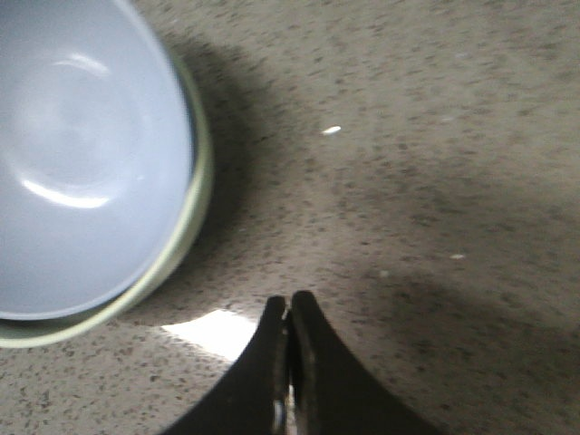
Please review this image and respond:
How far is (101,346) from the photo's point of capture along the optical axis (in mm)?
211

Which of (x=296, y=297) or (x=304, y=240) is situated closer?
(x=296, y=297)

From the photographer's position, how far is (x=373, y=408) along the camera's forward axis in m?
0.07

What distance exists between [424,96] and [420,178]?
1.54 inches

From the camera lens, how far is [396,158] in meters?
0.20

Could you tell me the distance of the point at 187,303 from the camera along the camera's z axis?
20.7 cm

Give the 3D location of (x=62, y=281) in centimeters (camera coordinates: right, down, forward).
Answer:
(-9.4, 3.1, 18.8)

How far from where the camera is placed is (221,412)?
0.07 m

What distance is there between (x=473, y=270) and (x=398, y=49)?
4.23 inches

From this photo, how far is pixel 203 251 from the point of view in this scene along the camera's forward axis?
0.692 ft

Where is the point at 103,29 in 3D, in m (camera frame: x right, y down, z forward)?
(-0.071, -0.069, 0.174)

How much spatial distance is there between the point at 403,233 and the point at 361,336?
0.158 ft

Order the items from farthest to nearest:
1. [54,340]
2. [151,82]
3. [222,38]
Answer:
[222,38]
[151,82]
[54,340]

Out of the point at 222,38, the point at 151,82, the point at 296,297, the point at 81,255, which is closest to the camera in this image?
the point at 296,297

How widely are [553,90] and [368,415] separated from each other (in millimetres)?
187

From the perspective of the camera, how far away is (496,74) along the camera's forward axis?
202 millimetres

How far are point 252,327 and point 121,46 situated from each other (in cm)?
12.9

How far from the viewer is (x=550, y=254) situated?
0.601 feet

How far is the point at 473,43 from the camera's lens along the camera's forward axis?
207 mm

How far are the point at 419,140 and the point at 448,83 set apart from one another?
0.03 metres

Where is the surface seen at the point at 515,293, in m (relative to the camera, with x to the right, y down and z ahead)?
(0.093, 0.035, 0.183)

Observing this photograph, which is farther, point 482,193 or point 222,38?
point 222,38

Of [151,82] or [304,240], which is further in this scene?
[304,240]
